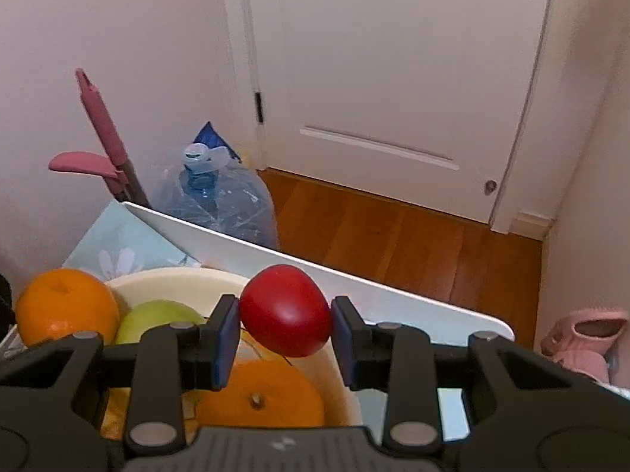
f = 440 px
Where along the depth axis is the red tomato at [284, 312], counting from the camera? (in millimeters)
128 mm

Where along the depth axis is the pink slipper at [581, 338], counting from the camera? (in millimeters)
514 mm

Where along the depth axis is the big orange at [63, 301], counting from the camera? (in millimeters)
200 mm

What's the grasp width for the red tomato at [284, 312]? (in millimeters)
25 mm

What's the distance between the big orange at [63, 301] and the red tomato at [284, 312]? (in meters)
0.133 m

